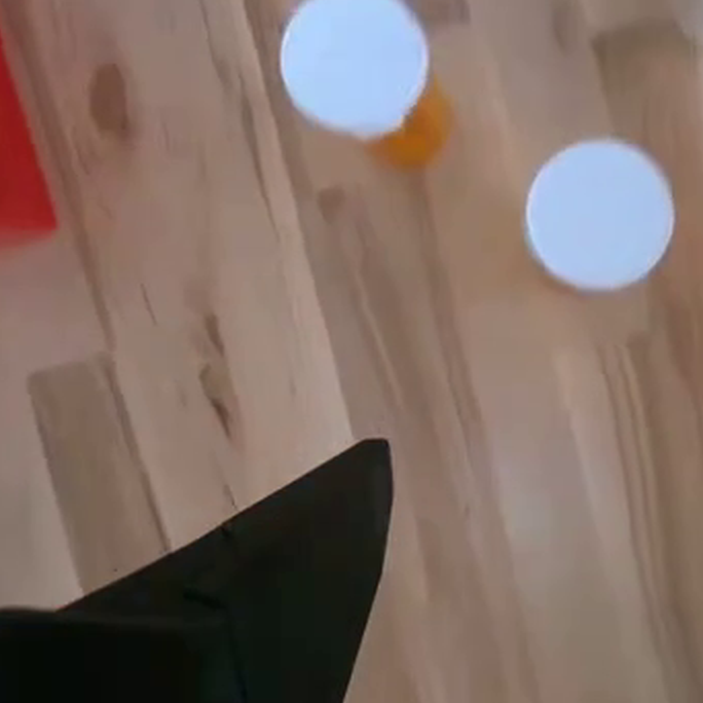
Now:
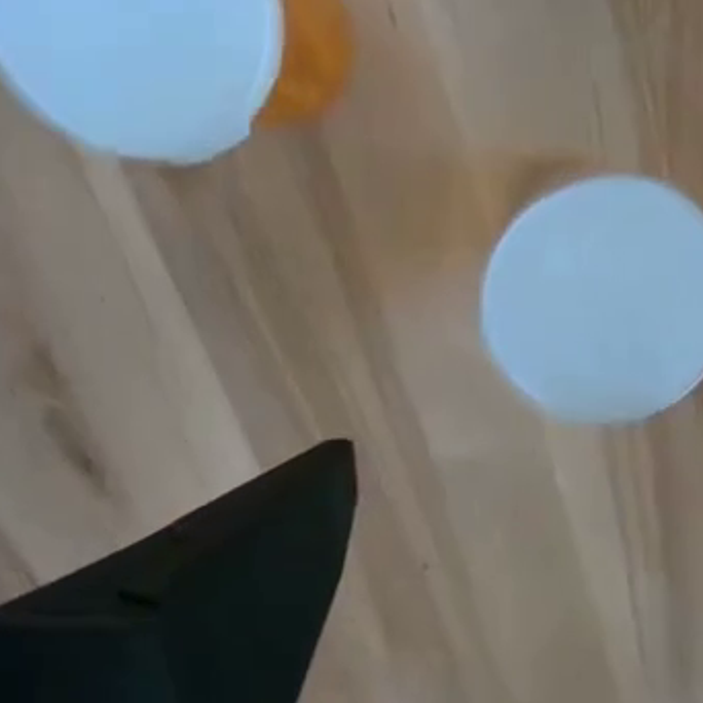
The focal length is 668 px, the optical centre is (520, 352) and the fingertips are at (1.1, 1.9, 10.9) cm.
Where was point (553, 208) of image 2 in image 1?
[567, 159]
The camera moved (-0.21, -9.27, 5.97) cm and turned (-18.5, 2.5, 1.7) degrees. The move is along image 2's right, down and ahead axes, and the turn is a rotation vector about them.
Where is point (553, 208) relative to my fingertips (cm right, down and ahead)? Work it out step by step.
Match in image 1: (567, 159)
Lens distortion: small
Corrected for the turn = (567, 159) rotated by (18.5, -2.5, -1.7) degrees = (533, -109)
Parallax in y = -109 - 208 = -317 px
Pixels from centre = -109 - 352 = -461 px
Depth = (focal length * move down - pixels from centre * move ahead) / parallax = (668 * (-9.27) - (-461) * 5.97) / (-317) = (-6192.36 - (-2752.17)) / (-317) = -3440.19 / (-317) = 10.9 cm
Right of the camera = (x - centre x) * depth / focal length = (553 - 520) * 10.9 / 668 = 0.5 cm
Down from the camera = (y - centre y) * depth / focal length = (208 - 352) * 10.9 / 668 = -2.3 cm
Offset = (right, down, depth) - fingertips = (0.5, -2.3, 10.9) - (1.1, 1.9, 10.9) = (-0.6, -4.2, 0.0) cm
Between the fingers? no
